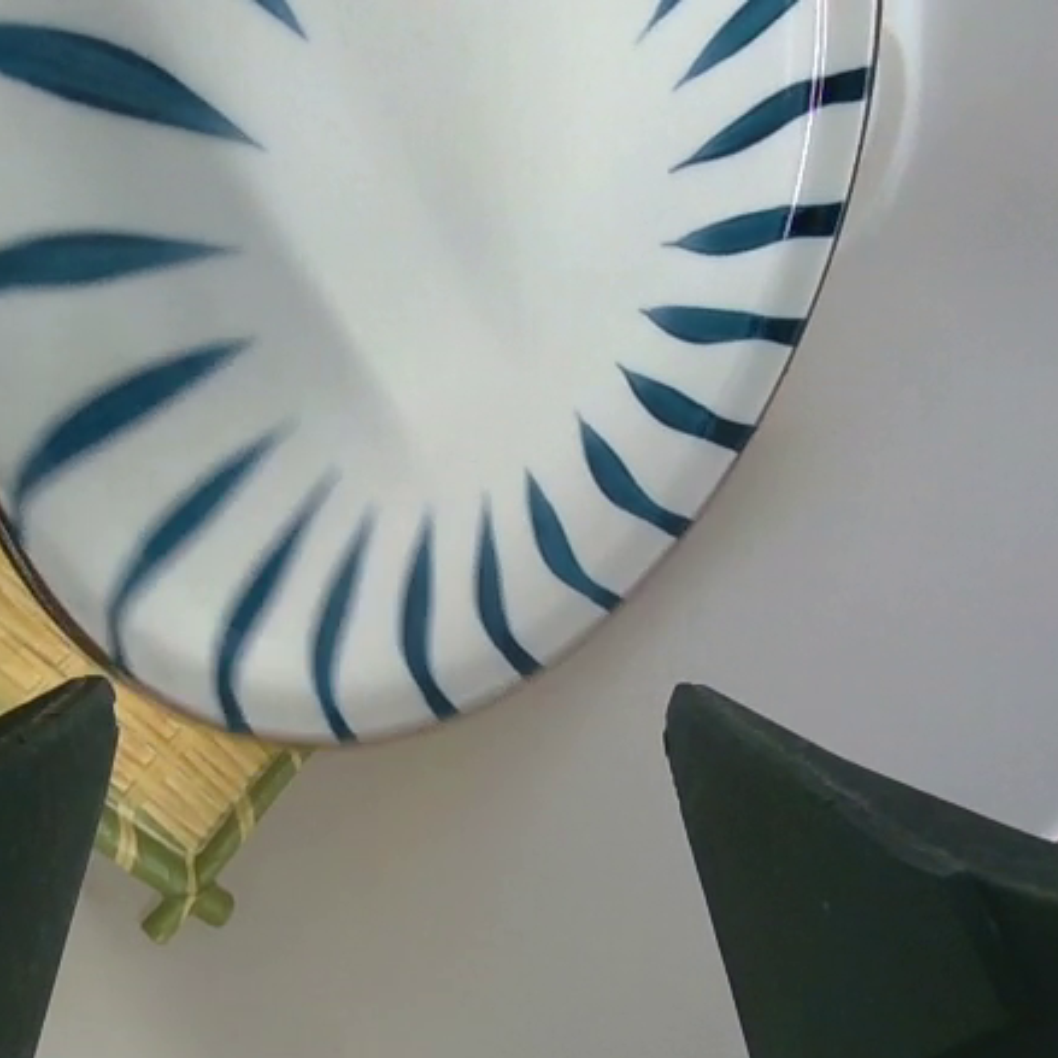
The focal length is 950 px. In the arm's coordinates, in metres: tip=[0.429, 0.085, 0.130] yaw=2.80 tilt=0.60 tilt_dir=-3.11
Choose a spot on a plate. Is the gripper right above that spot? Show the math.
Plate: pixel (360, 326)
Going straight down, the gripper lands at: (240, 529)
Offset right in the image ≈ 0.032 m
Offset up in the image ≈ 0.032 m
Image right, in the arm's axes = (cos(yaw), sin(yaw)) = (cos(2.80), sin(2.80)) = (-0.942, 0.335)
Image up, in the arm's axes = (-sin(yaw), cos(yaw)) = (-0.335, -0.942)
Move = offset right × image right + offset up × image up = 0.032 × (-0.942, 0.335) + 0.032 × (-0.335, -0.942) = (-0.041, -0.019) m
Goal = tip + move = (0.429, 0.085) + (-0.041, -0.019) = (0.388, 0.066) m
Distance to move = √((-0.041)² + (-0.019)²) = 0.045 m
Lined up (within 0.02 m)? 0.045 ≥ 0.02, so no
